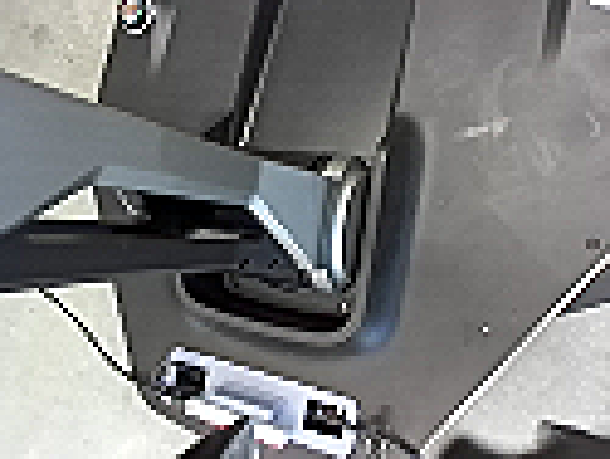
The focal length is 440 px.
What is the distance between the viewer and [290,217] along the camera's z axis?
0.32m

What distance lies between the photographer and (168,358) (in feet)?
1.64

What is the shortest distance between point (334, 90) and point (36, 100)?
0.37 meters

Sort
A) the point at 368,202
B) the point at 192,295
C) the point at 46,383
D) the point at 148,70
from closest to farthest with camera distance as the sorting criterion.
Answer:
the point at 368,202 → the point at 192,295 → the point at 148,70 → the point at 46,383

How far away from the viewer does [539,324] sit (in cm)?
34.1

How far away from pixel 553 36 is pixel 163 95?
0.44 metres

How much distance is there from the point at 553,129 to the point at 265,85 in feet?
1.07

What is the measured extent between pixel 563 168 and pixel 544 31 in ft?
0.42

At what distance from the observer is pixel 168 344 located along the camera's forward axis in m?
0.51

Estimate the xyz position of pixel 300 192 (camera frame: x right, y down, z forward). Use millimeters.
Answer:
(-3, -27, 322)

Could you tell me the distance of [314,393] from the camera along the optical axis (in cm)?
41.2

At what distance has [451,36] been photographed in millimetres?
413

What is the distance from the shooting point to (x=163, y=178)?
0.742ft

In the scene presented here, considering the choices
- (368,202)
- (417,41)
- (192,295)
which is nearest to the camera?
(368,202)

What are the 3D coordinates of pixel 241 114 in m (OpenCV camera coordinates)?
(-0.073, -0.135, 0.524)

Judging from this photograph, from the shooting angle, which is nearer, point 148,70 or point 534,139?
point 534,139

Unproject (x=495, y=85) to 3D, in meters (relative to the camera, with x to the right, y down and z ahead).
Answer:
(0.173, -0.131, 0.390)

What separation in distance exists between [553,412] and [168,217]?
1.921 ft

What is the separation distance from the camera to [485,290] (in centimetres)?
36.2

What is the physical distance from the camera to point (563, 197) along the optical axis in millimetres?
353

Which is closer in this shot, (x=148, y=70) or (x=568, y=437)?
(x=568, y=437)

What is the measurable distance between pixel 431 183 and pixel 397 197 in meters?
0.03

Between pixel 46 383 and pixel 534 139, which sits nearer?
pixel 534 139
